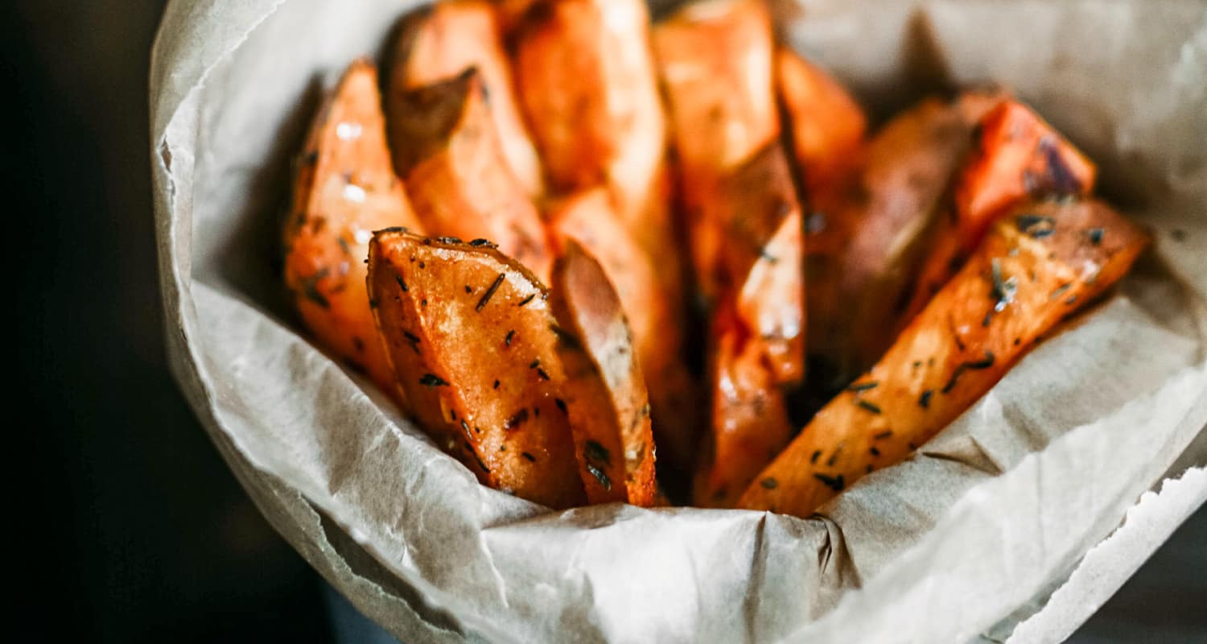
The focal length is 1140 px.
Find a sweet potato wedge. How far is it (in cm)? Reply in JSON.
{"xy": [953, 346], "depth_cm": 17.4}
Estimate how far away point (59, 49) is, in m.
0.226
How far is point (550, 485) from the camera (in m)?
0.163
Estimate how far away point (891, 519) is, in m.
0.153
